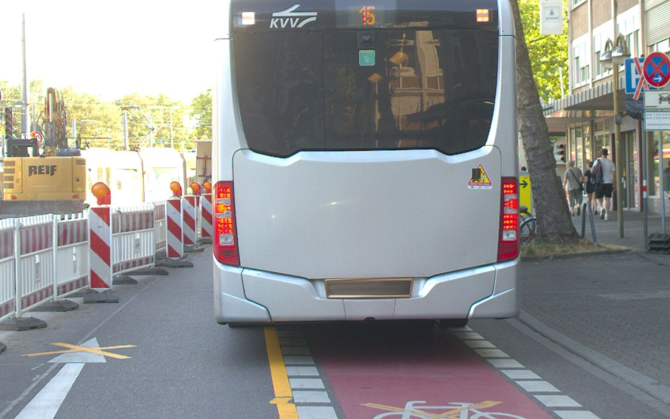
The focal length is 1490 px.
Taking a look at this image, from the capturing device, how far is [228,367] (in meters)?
12.0

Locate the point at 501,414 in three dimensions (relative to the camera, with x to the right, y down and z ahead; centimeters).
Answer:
(111, 135, 994)

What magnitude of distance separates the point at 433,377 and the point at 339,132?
204 cm

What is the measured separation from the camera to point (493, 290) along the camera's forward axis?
38.3ft

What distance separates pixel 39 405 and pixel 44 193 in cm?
3498

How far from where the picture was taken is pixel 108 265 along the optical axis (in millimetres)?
18577

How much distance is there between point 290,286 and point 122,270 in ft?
24.2

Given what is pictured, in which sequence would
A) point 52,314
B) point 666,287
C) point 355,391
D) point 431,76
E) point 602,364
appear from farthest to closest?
point 666,287 → point 52,314 → point 602,364 → point 431,76 → point 355,391

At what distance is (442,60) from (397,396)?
2668 mm

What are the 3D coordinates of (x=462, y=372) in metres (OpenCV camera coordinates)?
(1.02, 1.30, 11.93)

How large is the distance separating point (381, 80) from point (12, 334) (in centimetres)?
521

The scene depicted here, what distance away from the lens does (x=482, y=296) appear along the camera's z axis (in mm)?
11697

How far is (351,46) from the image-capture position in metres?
11.5

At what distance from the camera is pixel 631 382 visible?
11593 millimetres

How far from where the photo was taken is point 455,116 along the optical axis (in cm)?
1158

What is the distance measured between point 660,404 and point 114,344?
212 inches

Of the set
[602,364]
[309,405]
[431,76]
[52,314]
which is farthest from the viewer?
[52,314]

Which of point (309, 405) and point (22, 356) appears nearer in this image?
point (309, 405)

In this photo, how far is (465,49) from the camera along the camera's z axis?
11595 millimetres

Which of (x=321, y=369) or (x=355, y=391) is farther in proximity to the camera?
(x=321, y=369)

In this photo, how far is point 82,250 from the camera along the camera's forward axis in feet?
59.6

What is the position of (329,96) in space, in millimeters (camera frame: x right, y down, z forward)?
(-40, -872, 11569)

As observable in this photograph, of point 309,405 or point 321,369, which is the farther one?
point 321,369
